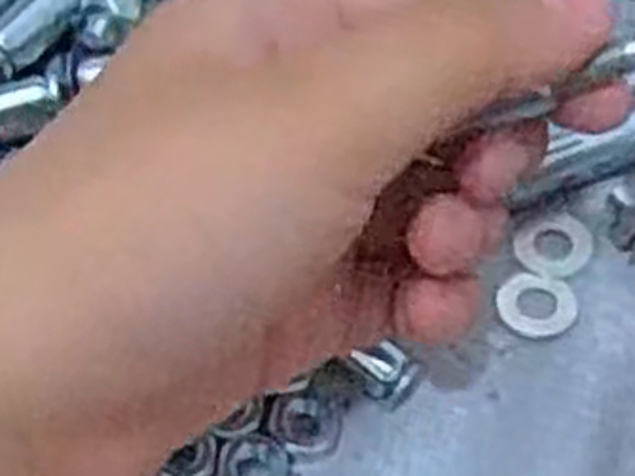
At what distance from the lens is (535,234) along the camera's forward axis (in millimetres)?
292

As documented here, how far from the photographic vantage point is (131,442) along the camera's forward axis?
183 millimetres

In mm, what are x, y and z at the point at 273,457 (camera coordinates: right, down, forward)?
(-9, 44, 259)

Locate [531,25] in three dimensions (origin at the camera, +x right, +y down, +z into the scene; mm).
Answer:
(31, -31, 195)

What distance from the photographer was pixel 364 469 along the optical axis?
0.262 meters

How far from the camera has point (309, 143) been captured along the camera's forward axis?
176 millimetres

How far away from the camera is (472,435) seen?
0.880 feet

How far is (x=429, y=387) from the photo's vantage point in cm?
27.2

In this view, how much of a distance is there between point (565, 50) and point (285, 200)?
0.052m

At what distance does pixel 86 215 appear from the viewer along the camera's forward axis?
0.567ft

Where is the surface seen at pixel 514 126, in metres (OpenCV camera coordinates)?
(0.031, -0.018, 0.213)

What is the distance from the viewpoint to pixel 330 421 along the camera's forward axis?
26.5 cm

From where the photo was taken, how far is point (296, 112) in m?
0.178
